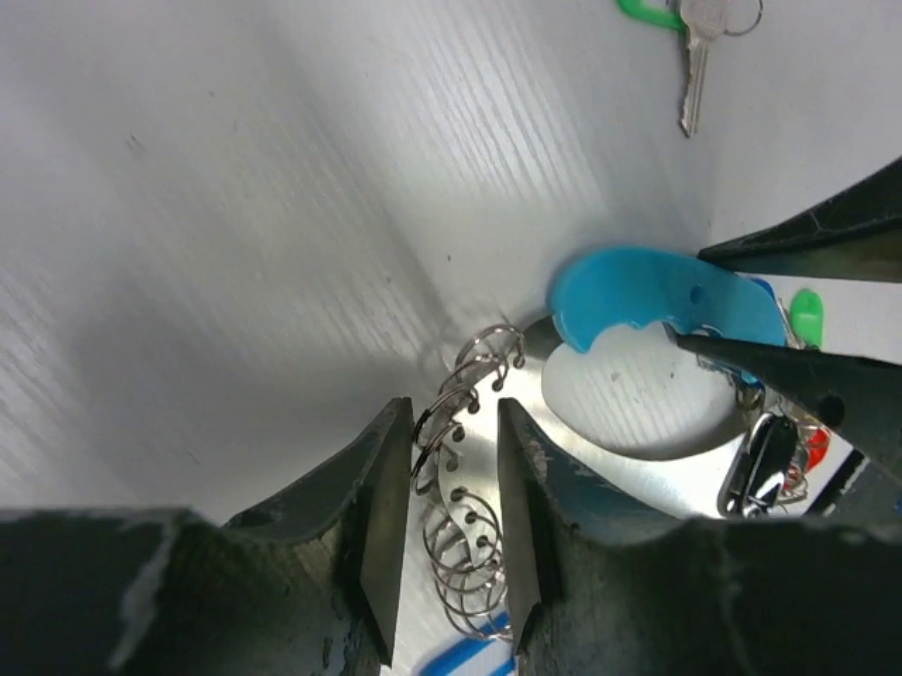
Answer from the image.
The left/right displacement of the silver key relative to the tool tip is 0.084 meters right.
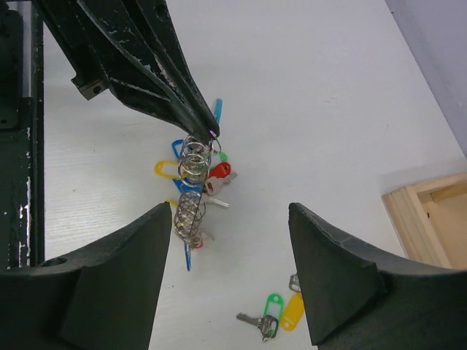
The left/right displacement of the red-tagged key at [221, 171] relative to the tool tip is 0.014 meters left.
